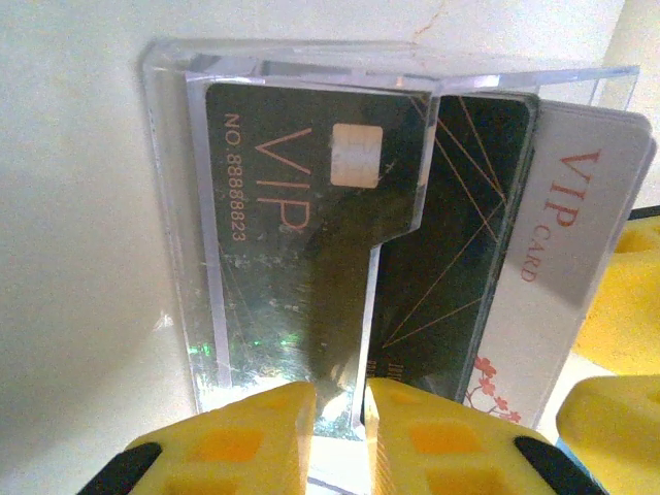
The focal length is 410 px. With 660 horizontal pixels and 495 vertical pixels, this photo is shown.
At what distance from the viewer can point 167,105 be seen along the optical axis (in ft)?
0.23

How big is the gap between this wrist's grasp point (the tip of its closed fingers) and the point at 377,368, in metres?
0.01

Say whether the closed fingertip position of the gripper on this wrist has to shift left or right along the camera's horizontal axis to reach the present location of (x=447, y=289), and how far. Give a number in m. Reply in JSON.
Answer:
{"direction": "right", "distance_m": 0.024}

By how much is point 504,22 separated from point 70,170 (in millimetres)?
203

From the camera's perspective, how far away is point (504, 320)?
9.4cm

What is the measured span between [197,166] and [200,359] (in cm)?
4.9

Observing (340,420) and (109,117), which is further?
(340,420)

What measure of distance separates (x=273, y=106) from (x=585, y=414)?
0.252 ft

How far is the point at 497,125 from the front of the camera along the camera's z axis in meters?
0.08

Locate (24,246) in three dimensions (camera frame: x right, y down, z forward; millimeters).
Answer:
(-48, 0, 62)

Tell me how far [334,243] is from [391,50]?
7.4cm

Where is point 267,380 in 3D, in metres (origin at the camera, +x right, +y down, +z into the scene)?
(-0.015, 0.032, 0.097)

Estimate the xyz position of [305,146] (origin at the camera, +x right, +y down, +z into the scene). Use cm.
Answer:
(-0.4, -1.8, 7.2)

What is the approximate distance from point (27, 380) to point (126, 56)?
57 millimetres

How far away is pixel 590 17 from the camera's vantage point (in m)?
0.35

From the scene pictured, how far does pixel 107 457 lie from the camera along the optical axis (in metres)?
0.09

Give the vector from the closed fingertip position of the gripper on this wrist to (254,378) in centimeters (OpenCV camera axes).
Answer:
(-2.0, -0.3, 0.4)

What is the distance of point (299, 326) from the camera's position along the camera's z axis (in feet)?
0.30

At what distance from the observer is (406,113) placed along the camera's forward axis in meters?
0.07

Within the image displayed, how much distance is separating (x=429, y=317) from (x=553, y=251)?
0.03 m

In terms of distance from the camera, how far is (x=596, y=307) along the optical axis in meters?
0.11

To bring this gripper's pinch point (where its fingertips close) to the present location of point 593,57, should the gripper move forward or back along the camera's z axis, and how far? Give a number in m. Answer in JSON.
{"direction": "forward", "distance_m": 0.351}

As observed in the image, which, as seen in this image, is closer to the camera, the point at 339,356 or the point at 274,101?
the point at 274,101

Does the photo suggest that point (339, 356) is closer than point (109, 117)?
No

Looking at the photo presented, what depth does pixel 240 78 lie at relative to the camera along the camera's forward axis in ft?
0.23
